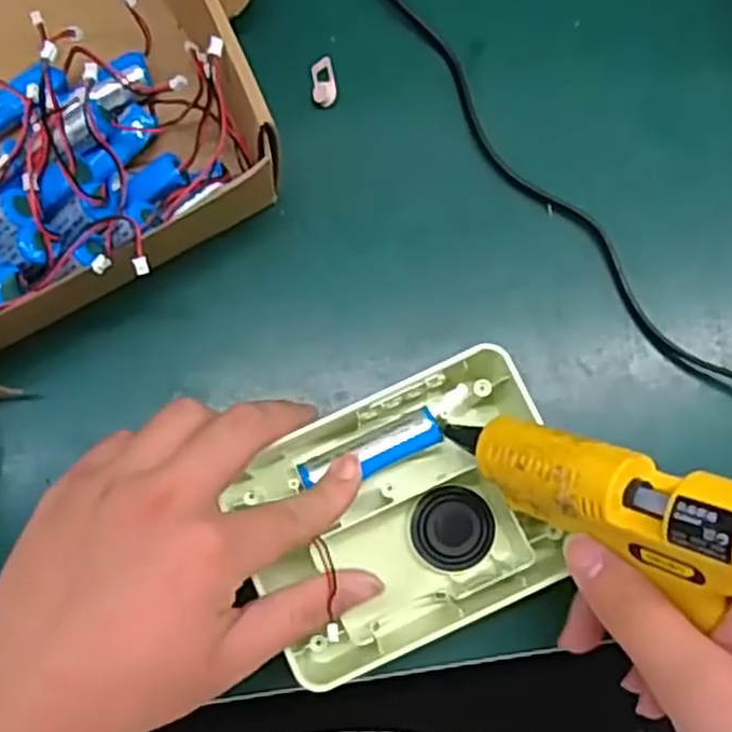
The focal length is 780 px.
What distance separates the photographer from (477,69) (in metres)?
0.42

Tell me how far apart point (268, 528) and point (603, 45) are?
30.9cm

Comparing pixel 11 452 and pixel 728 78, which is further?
pixel 728 78

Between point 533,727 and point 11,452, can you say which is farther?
point 533,727

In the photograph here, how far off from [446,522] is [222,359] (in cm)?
13.8

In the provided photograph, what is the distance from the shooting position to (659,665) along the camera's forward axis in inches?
10.86

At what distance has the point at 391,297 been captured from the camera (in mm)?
399

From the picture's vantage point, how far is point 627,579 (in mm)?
292

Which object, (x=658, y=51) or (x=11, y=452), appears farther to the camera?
(x=658, y=51)

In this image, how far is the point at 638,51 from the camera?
1.416 ft

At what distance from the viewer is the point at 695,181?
420 millimetres

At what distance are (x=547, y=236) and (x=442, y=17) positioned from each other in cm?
12.8

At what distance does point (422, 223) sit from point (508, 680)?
0.857ft

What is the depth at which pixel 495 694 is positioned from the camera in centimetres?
44.5

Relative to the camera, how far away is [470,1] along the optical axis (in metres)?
0.43

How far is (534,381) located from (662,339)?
0.215 feet

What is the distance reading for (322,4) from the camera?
42.2 centimetres

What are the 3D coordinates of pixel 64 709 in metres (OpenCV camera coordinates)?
(-0.106, 0.120, 0.260)

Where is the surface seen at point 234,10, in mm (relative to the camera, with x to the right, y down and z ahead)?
(-67, -175, 399)

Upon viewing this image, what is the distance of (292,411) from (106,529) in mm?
92

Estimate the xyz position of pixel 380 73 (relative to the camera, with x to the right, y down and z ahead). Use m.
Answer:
(0.006, -0.149, 0.416)
